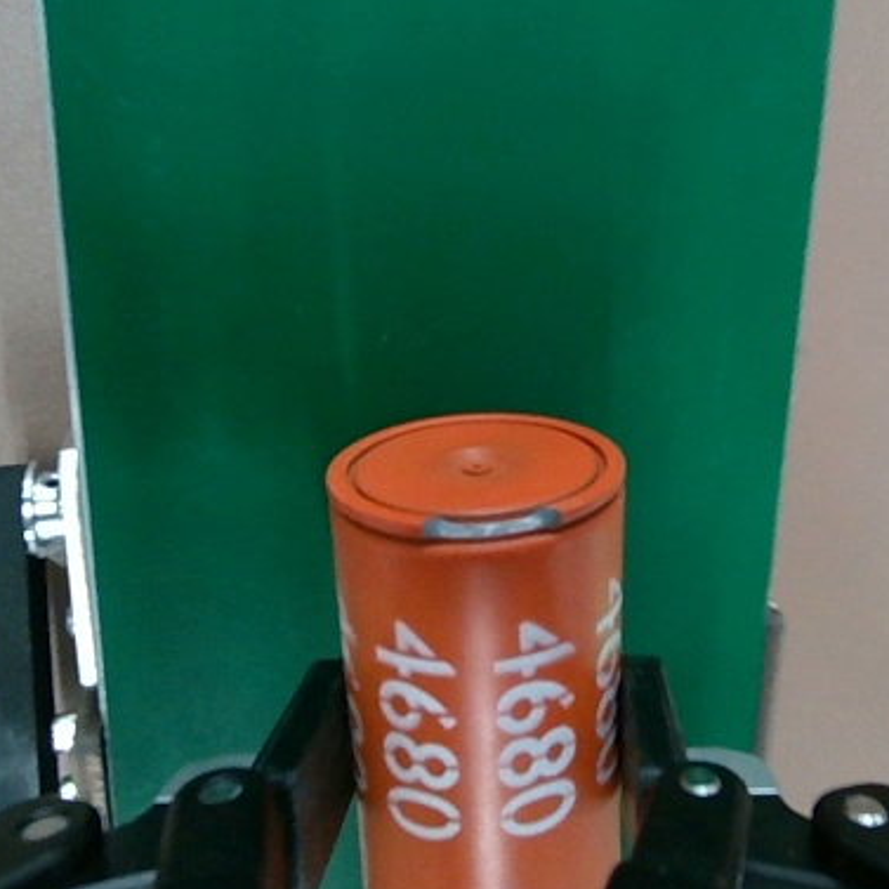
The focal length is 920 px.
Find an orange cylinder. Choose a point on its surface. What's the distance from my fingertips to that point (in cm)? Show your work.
Where the fingertips would meet: at (487, 707), depth ≈ 16.4 cm
Orange cylinder: at (477, 522), depth ≈ 12.6 cm
Forward = object depth - fingertip depth = 12.6 - 16.4 = -3.8 cm
Right of the fingertips ≈ 0.1 cm
Down from the fingertips ≈ -4.0 cm
Straight-line distance = √(forward² + right² + down²) = √((-3.8)² + 0.1² + (-4.0)²) = 5.5 cm
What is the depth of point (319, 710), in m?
0.140
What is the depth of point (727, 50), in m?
0.185
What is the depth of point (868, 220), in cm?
29.5
